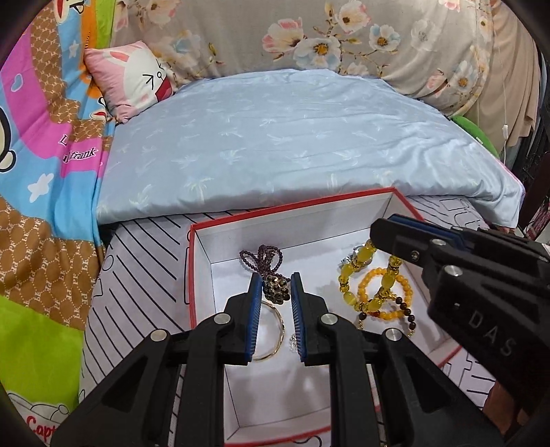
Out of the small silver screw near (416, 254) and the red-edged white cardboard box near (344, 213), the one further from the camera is the red-edged white cardboard box.
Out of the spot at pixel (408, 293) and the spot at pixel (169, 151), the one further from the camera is the spot at pixel (169, 151).
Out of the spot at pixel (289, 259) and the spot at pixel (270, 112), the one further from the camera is the spot at pixel (270, 112).
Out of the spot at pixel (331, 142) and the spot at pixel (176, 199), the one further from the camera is the spot at pixel (331, 142).
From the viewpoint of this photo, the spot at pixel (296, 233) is 226 millimeters away.
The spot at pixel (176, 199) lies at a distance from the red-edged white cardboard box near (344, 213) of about 208 millimeters.
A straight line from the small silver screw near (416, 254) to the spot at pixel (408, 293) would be 145 millimeters long.
